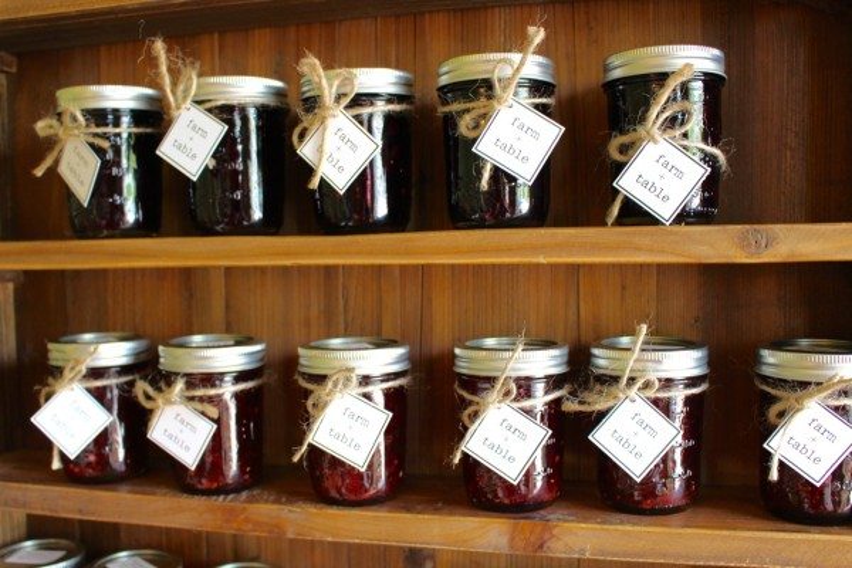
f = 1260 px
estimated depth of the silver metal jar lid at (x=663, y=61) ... 735 millimeters
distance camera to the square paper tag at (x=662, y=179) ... 727 millimeters
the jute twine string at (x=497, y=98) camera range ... 747 millimeters
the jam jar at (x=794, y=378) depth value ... 733 millimeters
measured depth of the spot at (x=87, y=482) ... 845 millimeters
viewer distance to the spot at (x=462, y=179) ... 770 millimeters
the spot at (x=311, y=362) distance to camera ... 793 millimeters
